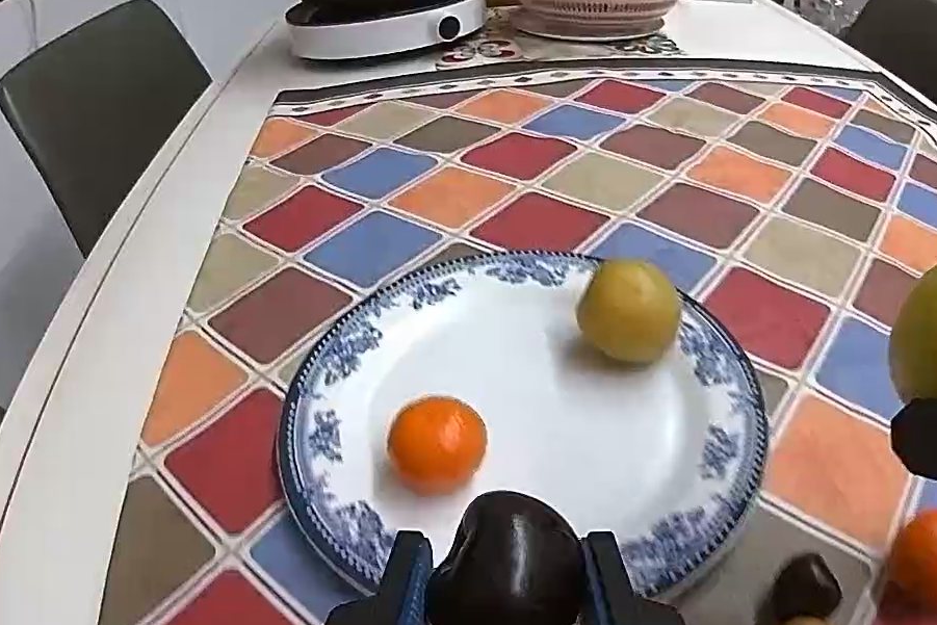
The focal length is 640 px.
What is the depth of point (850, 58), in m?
0.681
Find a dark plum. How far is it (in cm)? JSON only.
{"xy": [505, 575], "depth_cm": 10.4}
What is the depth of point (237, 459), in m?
0.283
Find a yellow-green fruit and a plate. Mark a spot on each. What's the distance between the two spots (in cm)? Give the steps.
Yellow-green fruit: pixel (626, 312), depth ≈ 27.9 cm
Plate: pixel (729, 454), depth ≈ 25.7 cm
Offset across the image ≈ 7.4 cm
Depth offset = 27.9 - 25.7 = 2.2 cm
Distance = √(offset across the image² + depth offset²) = √(7.4² + 2.2²) = 7.7 cm
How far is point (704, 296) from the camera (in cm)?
34.4
